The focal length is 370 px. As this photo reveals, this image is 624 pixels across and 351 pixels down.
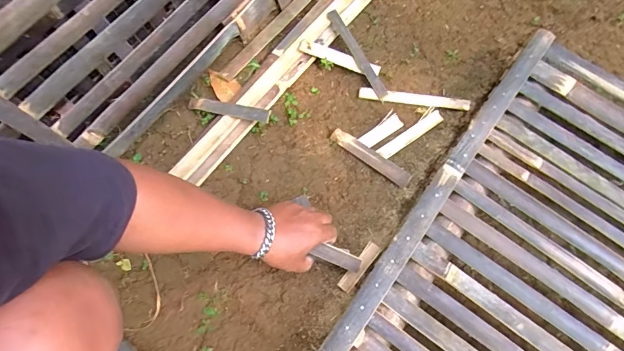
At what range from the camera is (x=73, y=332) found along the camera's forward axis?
0.784 ft

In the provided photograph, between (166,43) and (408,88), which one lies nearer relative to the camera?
(166,43)

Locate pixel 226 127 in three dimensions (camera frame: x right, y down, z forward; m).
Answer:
(-0.150, -0.083, 0.640)

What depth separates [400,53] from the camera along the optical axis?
2.343 feet

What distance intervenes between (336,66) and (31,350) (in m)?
0.607

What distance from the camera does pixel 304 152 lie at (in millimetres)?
648

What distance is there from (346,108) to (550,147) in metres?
0.336

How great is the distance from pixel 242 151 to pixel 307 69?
0.667 ft

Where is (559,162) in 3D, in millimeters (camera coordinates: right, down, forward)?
(384, -21, 568)

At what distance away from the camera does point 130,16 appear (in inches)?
20.99

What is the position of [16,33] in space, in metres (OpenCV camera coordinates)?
(-0.361, -0.173, 0.446)

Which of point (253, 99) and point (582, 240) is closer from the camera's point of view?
point (582, 240)

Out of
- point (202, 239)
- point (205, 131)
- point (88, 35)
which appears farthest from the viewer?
point (205, 131)

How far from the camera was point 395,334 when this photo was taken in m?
0.490

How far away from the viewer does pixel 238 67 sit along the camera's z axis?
70.2 cm

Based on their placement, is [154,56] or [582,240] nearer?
[582,240]

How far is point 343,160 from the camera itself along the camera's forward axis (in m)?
0.638

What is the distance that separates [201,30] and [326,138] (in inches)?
11.28

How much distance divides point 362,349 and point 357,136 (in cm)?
34.5

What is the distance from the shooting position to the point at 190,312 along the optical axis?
558 mm

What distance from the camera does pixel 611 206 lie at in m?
0.548

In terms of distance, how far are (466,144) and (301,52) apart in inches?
13.31

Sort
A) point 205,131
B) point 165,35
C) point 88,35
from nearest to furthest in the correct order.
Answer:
point 88,35 < point 165,35 < point 205,131
